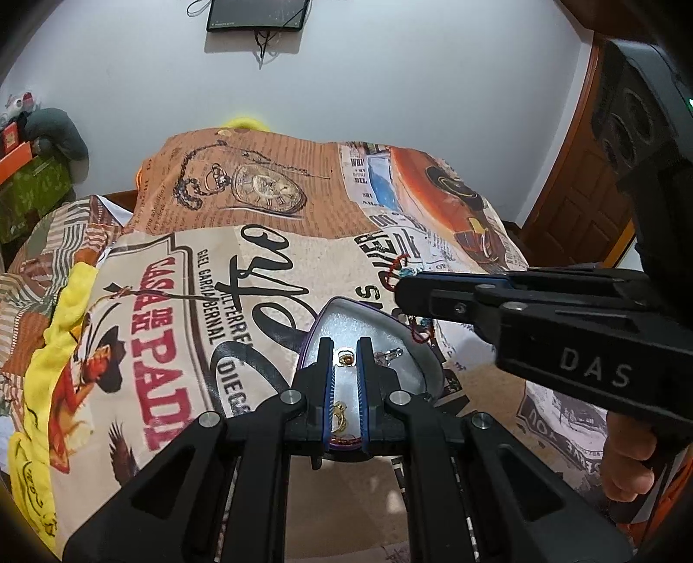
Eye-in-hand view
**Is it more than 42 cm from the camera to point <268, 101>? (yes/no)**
yes

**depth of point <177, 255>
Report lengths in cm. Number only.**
26.1

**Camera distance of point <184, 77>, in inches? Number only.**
29.3

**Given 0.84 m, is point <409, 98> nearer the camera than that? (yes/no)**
no

